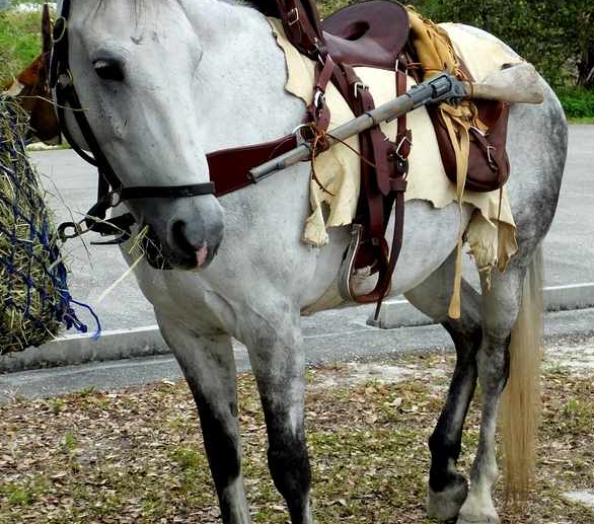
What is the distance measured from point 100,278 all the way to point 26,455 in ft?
11.0

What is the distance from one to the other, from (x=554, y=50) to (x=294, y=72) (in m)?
21.2

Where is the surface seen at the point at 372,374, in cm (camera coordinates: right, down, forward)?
(43, 63, 594)

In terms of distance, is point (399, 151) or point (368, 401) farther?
point (368, 401)

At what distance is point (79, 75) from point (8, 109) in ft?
0.70

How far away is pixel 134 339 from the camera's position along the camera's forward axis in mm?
6242

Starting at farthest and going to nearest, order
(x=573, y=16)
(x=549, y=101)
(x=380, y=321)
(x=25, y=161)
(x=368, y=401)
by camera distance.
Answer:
(x=573, y=16) > (x=380, y=321) > (x=368, y=401) > (x=549, y=101) > (x=25, y=161)

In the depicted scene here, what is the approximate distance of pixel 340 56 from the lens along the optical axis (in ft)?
10.9

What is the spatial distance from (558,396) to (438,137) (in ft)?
8.12

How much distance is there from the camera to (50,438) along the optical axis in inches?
195

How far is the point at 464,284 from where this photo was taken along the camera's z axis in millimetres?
4448

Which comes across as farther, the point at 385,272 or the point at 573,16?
the point at 573,16

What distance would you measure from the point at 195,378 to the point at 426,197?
37.3 inches

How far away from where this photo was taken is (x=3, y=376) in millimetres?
5841

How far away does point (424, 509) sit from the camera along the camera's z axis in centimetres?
421

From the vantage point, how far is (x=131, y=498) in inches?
168

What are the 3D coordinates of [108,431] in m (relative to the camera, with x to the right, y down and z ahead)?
(-0.90, 0.81, 5.03)

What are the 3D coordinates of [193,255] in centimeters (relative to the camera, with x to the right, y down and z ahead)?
(-25, -2, 254)

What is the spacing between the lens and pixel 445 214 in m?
3.58

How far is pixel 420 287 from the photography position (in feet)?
14.2

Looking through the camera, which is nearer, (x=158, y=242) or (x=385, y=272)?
(x=158, y=242)

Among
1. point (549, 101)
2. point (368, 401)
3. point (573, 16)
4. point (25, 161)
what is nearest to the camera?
point (25, 161)

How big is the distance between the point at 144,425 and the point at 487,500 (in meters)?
1.83
